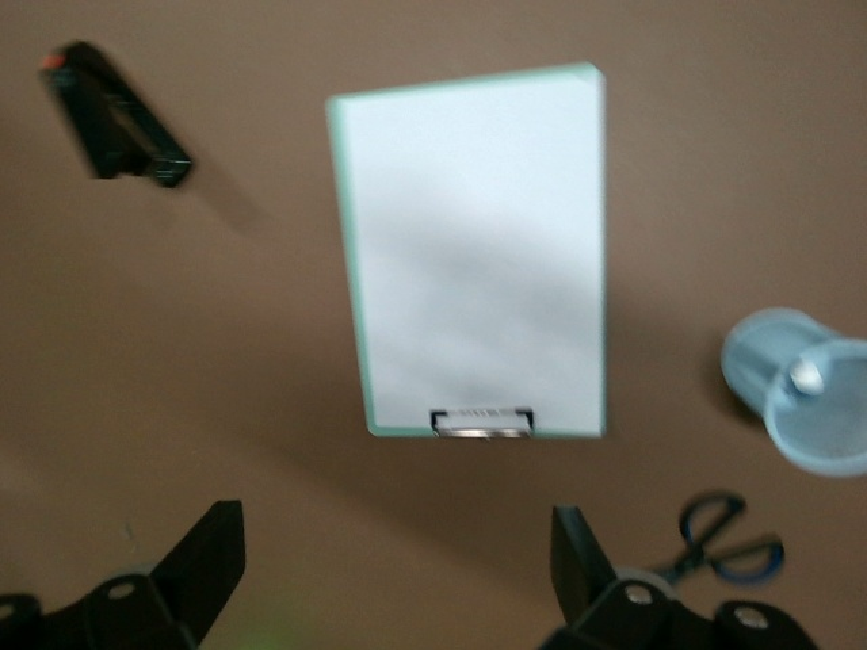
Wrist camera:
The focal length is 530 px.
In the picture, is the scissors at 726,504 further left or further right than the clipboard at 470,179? right
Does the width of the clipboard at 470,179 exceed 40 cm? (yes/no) no
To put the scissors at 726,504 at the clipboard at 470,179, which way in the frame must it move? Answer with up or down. up
